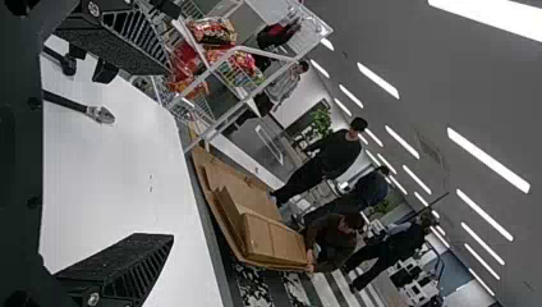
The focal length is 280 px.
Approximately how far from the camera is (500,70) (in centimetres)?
254.5

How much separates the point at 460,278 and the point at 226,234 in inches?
346.38

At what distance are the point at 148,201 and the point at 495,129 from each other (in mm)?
3885

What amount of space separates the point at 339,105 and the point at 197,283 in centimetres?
744.7

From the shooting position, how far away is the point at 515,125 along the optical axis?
9.360 feet

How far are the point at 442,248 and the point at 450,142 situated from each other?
5.485 m

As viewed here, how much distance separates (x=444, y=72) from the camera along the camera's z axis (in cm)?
335.0

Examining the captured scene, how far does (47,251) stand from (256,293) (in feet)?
6.520

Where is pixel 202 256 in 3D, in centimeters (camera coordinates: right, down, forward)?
(-15.5, 22.1, 58.8)

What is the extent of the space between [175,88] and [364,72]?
4.897 metres

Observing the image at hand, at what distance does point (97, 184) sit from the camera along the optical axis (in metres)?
0.479

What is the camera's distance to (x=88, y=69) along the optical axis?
27.87 inches

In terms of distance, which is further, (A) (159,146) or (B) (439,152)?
(B) (439,152)

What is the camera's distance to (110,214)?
46.0cm

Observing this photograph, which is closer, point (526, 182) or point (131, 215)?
point (131, 215)

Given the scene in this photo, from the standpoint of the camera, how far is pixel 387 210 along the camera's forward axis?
324.62 inches

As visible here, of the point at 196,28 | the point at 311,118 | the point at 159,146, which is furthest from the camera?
the point at 311,118

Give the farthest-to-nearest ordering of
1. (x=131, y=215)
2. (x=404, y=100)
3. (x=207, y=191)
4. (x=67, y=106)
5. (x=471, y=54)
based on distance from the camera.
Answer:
1. (x=404, y=100)
2. (x=471, y=54)
3. (x=207, y=191)
4. (x=67, y=106)
5. (x=131, y=215)

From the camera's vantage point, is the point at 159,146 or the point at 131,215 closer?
the point at 131,215

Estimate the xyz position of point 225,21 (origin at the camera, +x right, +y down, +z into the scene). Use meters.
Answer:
(-0.286, -0.755, 1.590)

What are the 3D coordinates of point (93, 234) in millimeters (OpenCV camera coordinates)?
(-269, 123, 409)

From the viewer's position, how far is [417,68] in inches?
151.41

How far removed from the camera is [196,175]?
2.495m
